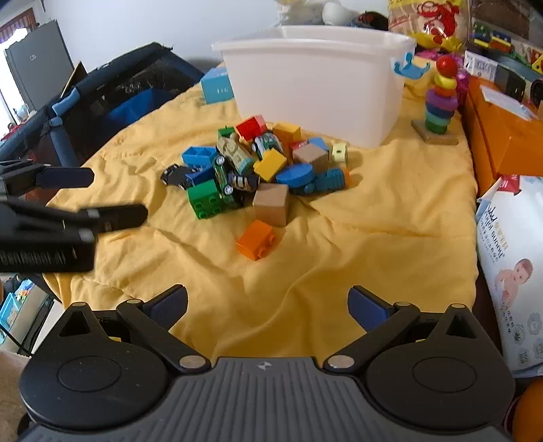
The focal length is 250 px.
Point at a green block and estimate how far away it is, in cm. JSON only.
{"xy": [207, 199], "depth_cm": 25.3}
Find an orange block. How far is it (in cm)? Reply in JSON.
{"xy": [255, 239], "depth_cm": 22.2}
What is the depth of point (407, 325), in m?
0.073
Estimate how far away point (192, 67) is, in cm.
78.9
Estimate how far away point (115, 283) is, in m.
0.216
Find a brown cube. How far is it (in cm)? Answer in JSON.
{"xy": [271, 203], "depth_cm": 22.9}
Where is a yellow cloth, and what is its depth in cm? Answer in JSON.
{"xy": [373, 238], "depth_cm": 21.2}
